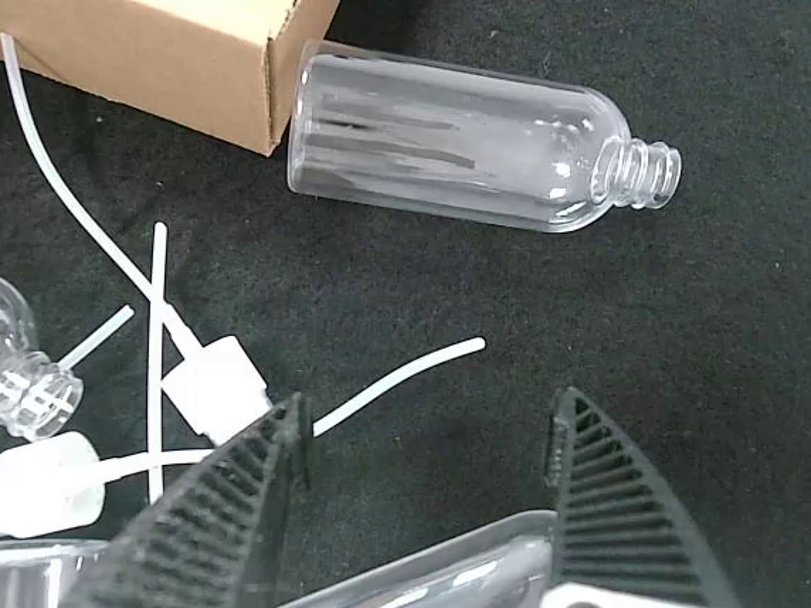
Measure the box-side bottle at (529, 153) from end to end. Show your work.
Real size ≈ 11.2 cm
Opposite edges: (292, 114), (679, 179)
Size in the image = √((679 - 292)² + (179 - 114)²) = 392 px
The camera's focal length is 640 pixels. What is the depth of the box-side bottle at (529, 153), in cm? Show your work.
Distance from the camera = focal length × real size / size in the image = 640 × 11.2 / 392 = 18.3 cm
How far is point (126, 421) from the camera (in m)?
0.180
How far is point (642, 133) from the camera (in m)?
0.225
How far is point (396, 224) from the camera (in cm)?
20.5
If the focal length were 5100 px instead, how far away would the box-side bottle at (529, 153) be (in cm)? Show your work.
Distance from the camera = focal length × real size / size in the image = 5100 × 11.2 / 392 = 145.7 cm
